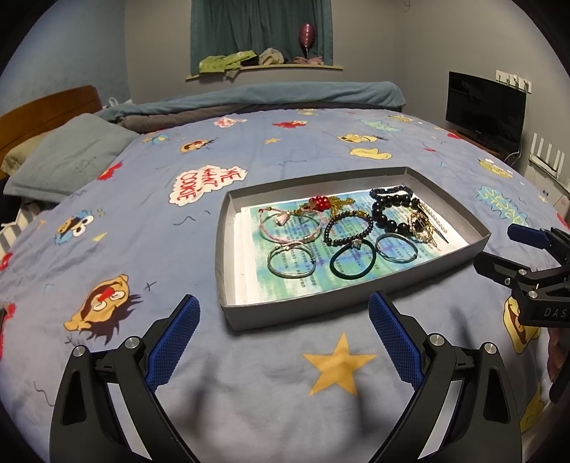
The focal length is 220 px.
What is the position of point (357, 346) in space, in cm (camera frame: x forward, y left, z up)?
(14.6, -5.5, -8.4)

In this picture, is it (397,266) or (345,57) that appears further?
(345,57)

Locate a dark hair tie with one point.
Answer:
(352,262)

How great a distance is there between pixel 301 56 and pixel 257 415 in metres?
3.12

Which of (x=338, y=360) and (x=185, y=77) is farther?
(x=185, y=77)

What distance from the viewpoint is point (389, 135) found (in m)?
0.59

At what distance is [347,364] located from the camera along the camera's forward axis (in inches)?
5.40

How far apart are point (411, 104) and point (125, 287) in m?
2.55

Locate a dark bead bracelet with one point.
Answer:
(348, 228)

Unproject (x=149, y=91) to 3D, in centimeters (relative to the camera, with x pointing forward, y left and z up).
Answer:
(157.5, 139.8, 148.6)

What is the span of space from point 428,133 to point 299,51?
7.917 feet

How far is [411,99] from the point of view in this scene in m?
1.67

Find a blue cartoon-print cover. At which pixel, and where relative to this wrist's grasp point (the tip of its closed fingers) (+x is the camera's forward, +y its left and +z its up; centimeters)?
(143, 221), offset (17.2, 23.0, 5.8)

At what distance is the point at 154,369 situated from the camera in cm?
5.4

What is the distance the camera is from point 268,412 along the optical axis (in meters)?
0.11

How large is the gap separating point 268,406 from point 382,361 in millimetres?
90

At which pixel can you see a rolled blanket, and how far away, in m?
[271, 96], 0.990 m

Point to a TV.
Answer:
(485, 110)

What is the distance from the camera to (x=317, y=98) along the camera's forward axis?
3.296ft

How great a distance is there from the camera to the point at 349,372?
13.3cm

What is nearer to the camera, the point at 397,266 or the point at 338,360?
the point at 338,360

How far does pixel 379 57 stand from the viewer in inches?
66.70

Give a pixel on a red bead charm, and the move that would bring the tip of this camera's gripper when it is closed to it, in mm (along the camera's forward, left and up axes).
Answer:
(320, 203), offset (162, -47, 78)
